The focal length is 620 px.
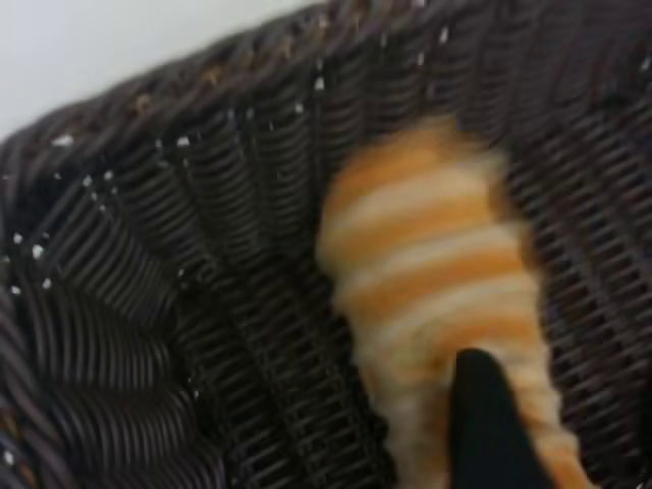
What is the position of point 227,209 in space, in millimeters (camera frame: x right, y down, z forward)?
(-42, -17, 250)

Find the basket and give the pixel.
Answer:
(153,307)

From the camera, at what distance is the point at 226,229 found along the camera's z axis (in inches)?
10.09

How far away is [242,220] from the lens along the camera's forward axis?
0.839ft

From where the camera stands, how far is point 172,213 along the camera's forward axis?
0.801 feet

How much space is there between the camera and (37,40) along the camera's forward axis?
0.909 ft

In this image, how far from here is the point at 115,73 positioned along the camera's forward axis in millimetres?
278

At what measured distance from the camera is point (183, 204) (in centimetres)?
24.4

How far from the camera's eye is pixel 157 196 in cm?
23.8

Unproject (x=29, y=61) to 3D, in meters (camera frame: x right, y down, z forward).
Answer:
(-0.132, -0.083, 0.273)

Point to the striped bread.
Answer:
(439,295)

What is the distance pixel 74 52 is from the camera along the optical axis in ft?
0.911
